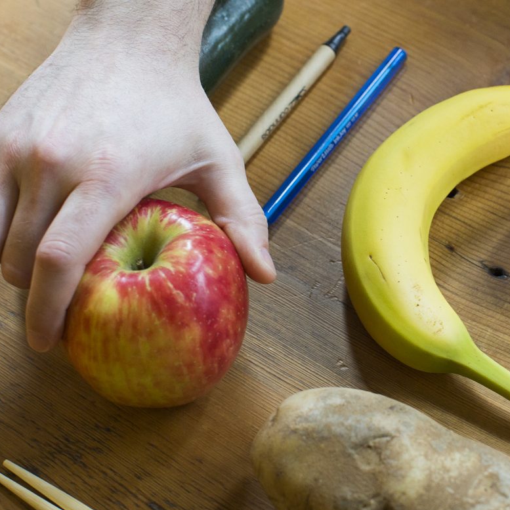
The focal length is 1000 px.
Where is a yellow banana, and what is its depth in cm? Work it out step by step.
Location: (407, 227)
Edges: (419, 368), (450, 98)
Span in pixels = sqrt((450 - 419)^2 + (368 - 98)^2) = 272 px
True span: about 12.9 cm
Depth = focal length * true span / span in pixels = 1000 * 12.9 / 272 = 47.4 cm
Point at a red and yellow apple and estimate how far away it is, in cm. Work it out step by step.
Location: (157, 309)
Edges: (122, 403), (194, 212)
Span in pixels = sqrt((194 - 122)^2 + (403 - 212)^2) = 204 px
True span: about 8.5 cm
Depth = focal length * true span / span in pixels = 1000 * 8.5 / 204 = 41.7 cm
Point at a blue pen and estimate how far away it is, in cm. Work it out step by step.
Location: (335, 134)
Edges: (266, 216), (403, 50)
Span in pixels = sqrt((403 - 266)^2 + (216 - 50)^2) = 215 px
True span: about 11.4 cm
Depth = focal length * true span / span in pixels = 1000 * 11.4 / 215 = 53.0 cm
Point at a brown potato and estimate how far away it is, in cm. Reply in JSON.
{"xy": [390, 468], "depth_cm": 39.9}
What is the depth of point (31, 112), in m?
0.444
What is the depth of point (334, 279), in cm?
49.6
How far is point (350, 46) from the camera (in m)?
0.567
